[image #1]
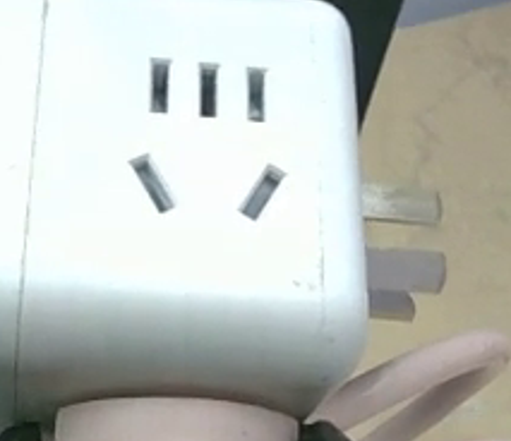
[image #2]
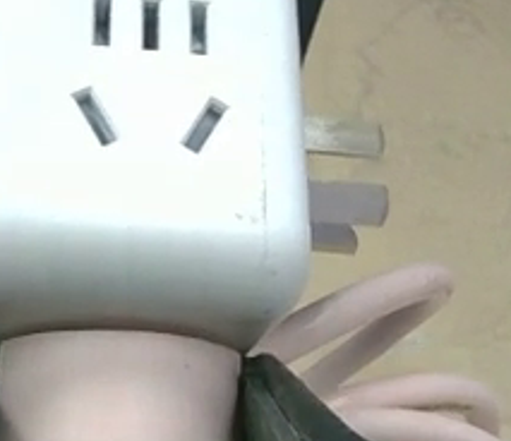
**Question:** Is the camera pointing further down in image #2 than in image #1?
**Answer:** yes

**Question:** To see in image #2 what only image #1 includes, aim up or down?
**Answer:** up

